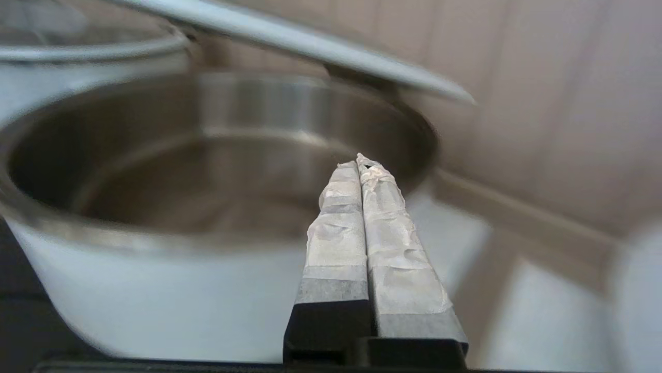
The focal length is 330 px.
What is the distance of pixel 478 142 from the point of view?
371 mm

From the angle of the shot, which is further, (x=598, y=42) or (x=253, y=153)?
(x=253, y=153)

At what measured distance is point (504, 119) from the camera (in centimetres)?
34.4

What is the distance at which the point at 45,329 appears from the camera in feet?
0.746

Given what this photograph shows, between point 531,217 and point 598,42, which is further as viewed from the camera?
point 531,217

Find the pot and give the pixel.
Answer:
(155, 295)

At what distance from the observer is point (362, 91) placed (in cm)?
36.5

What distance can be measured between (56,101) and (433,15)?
0.375m

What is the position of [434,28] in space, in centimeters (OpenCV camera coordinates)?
(11.1, -17.5, 36.5)

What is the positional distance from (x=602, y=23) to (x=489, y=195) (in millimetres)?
181

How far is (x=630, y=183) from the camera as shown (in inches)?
11.30

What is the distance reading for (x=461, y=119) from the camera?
0.376 metres

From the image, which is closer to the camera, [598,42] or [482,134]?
[598,42]

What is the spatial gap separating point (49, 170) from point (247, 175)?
0.177 meters

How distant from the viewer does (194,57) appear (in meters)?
0.575

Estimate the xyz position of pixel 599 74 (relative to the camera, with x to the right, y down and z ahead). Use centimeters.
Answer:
(22.6, -9.6, 28.0)

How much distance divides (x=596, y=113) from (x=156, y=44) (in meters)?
0.531

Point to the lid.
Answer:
(289,36)

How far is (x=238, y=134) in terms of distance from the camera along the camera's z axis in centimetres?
41.9
